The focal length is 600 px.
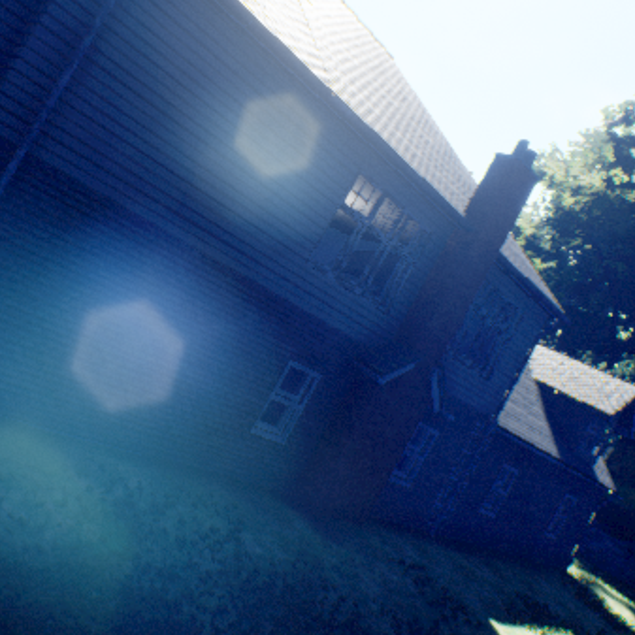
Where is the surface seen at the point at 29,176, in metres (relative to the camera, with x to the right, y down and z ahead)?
(-3.84, -1.88, 7.38)

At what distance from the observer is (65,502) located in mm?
7325

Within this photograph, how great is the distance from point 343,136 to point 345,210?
144 centimetres

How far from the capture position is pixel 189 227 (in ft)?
30.7

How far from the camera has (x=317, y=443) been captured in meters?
13.5

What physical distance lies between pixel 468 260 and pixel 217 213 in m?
6.23

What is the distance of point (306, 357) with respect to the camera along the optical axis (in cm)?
1229

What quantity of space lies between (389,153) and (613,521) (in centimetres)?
3149

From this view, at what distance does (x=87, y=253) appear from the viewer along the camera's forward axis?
27.4ft

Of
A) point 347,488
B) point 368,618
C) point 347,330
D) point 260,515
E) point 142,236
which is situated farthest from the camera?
point 347,488

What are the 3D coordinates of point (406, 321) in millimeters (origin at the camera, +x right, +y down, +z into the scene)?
(1839, -16, 13845)

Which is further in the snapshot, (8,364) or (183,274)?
(183,274)

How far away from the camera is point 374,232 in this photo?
12314 millimetres

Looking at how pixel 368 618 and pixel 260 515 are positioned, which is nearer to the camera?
pixel 368 618

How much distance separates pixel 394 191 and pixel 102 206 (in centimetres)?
615

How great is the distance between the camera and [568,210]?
175ft

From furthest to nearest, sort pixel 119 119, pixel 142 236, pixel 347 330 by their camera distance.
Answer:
1. pixel 347 330
2. pixel 142 236
3. pixel 119 119

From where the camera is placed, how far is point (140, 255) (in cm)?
896

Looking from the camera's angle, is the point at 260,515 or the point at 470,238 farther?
the point at 470,238

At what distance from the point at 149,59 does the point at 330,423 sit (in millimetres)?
8491

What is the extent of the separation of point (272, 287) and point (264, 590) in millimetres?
4756

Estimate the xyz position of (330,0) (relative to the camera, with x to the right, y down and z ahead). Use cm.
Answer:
(35, -792, 1435)

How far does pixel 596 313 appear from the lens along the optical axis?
50540 mm
